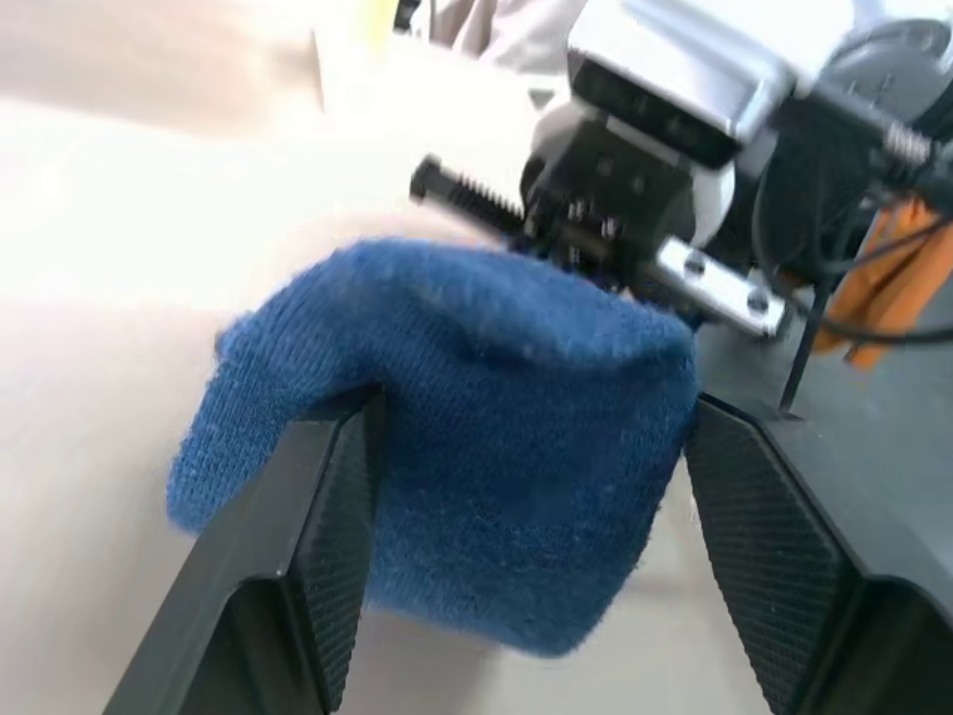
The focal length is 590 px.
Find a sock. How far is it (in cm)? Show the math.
Location: (477, 434)
Endpoints: (217, 341), (655, 509)
Size in the image = √((655 − 217)² + (509 − 341)²) = 469 px
Physical size ≈ 8.1 cm
Depth = focal length × physical size ÷ size in the image = 590 × 8.1 ÷ 469 = 10.2 cm
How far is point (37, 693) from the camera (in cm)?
10.1
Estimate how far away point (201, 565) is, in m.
0.061
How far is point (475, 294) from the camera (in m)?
0.089
